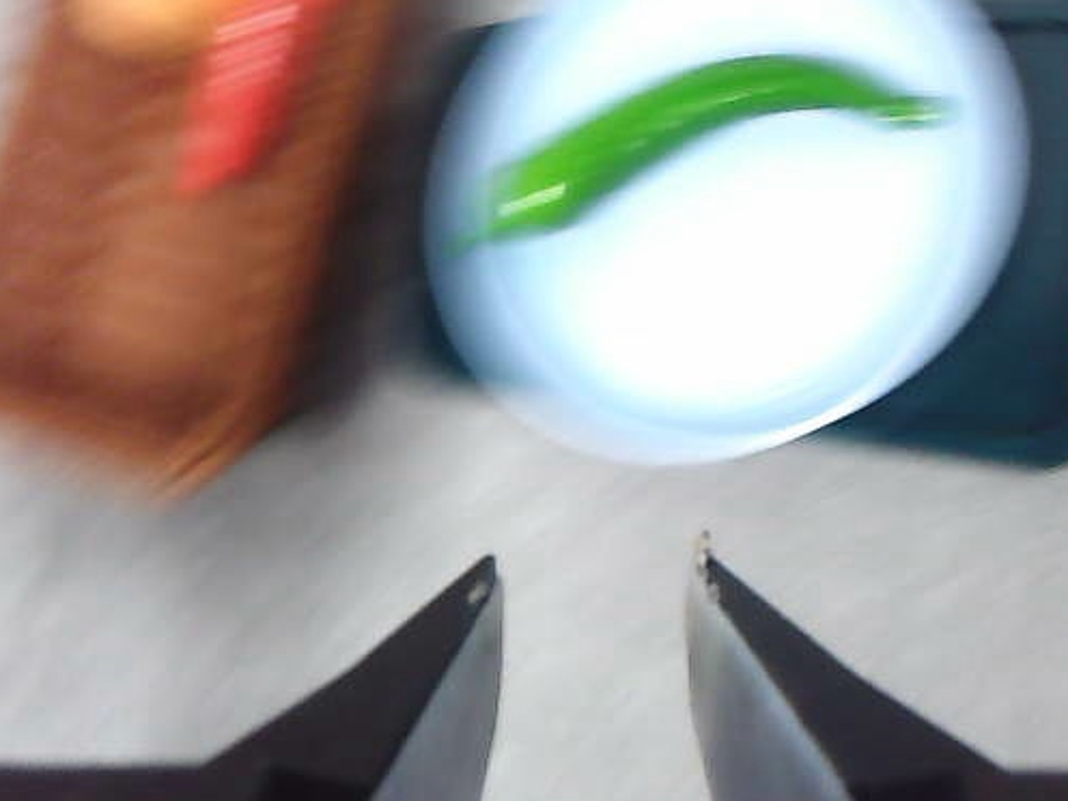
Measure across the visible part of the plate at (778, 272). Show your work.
Physical size ≈ 23.3 cm
Edge pixels: (429, 188), (1021, 188)
Size in pixels = 1021 - 429 = 592 px
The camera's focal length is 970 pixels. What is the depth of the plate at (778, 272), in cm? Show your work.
Depth = focal length × physical size / size in pixels = 970 × 23.3 / 592 = 38.2 cm
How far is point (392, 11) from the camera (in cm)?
44.6
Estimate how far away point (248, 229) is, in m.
0.44
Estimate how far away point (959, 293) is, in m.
0.31
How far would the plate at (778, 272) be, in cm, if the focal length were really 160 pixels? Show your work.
Depth = focal length × physical size / size in pixels = 160 × 23.3 / 592 = 6.3 cm
